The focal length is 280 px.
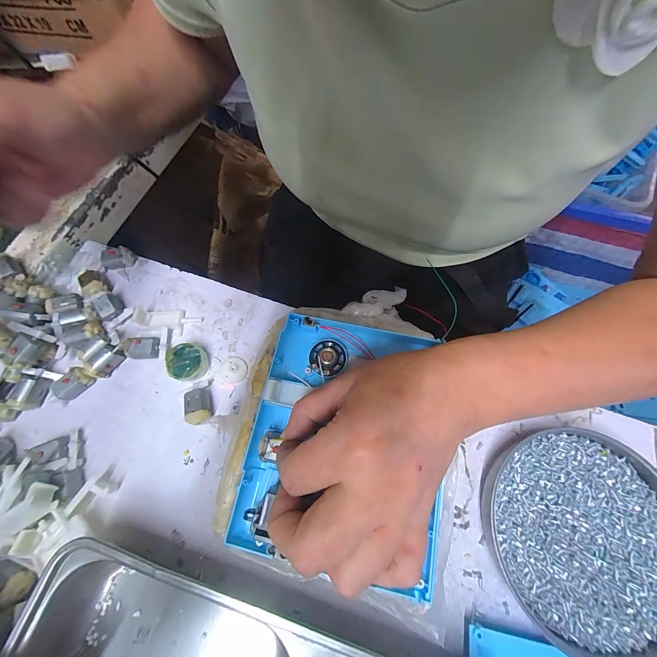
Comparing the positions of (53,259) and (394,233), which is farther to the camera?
(53,259)

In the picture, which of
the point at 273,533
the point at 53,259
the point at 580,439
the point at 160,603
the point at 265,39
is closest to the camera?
the point at 273,533

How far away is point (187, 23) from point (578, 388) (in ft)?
1.31

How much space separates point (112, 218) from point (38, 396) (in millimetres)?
219

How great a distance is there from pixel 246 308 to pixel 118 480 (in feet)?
0.58

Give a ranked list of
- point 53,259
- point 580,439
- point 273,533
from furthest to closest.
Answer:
point 53,259, point 580,439, point 273,533

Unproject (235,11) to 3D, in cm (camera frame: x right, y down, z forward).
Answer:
(-5.8, -19.8, 17.7)

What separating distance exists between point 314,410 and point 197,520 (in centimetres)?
14.4

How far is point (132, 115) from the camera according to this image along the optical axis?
0.779 feet

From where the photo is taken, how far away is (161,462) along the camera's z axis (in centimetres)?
23.4

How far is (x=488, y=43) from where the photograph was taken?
13.6cm

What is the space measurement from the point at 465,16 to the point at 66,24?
56.9 centimetres

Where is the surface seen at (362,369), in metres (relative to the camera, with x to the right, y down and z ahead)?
(0.020, 0.024, 0.169)

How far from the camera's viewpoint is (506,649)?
18.8 centimetres

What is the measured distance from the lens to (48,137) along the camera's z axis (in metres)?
0.17

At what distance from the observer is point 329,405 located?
17.2 cm

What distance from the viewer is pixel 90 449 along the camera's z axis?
9.41 inches

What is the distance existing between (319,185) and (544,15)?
0.482ft

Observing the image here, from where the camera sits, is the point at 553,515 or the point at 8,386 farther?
the point at 8,386

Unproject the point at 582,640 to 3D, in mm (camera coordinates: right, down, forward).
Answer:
(163, 201, 182)

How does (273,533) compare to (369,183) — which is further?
(369,183)

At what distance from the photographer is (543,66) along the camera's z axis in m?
0.13

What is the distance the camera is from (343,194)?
0.744 feet
